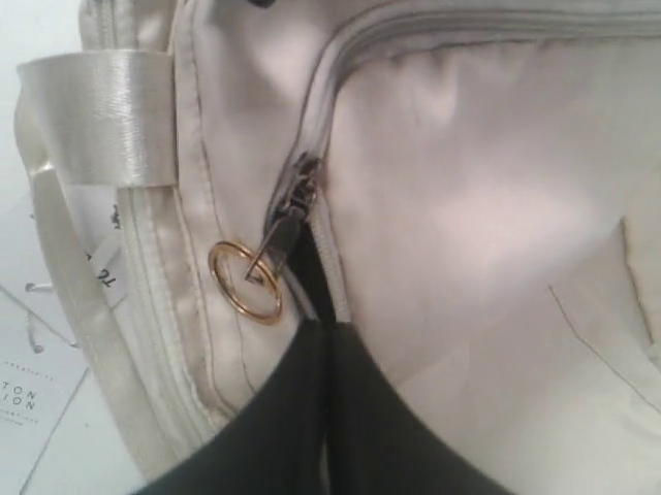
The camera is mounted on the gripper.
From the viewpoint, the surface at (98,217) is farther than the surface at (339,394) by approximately 0.148 metres.
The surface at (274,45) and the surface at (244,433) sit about 0.106 metres from each other.
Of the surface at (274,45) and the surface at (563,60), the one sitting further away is the surface at (563,60).
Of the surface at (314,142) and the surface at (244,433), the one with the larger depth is the surface at (314,142).
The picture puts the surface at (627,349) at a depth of 0.324 metres.
